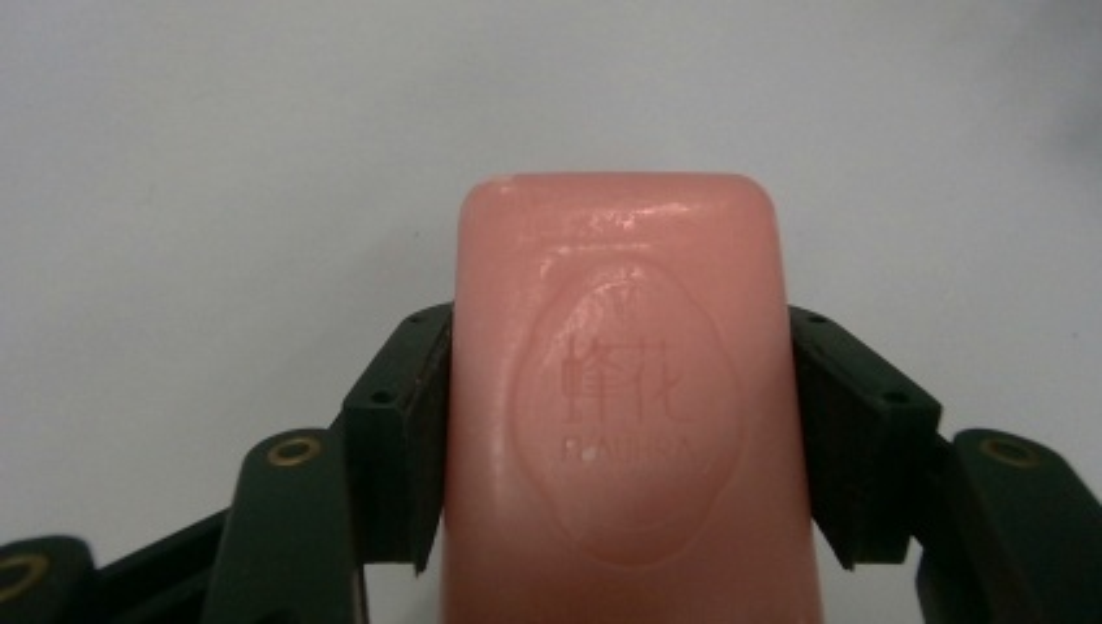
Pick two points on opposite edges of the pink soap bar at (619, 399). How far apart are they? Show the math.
Real span ≈ 4.9 cm
Edge pixels: (453, 399), (794, 399)
Span in pixels = 794 − 453 = 341 px
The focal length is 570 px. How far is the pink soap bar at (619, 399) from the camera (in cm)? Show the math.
Distance from the camera = focal length × real span / span in pixels = 570 × 4.9 / 341 = 8.2 cm
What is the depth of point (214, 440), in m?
0.138
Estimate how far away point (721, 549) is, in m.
0.074
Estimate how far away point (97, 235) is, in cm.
15.9
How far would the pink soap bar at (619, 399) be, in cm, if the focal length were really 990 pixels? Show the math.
Distance from the camera = focal length × real span / span in pixels = 990 × 4.9 / 341 = 14.2 cm
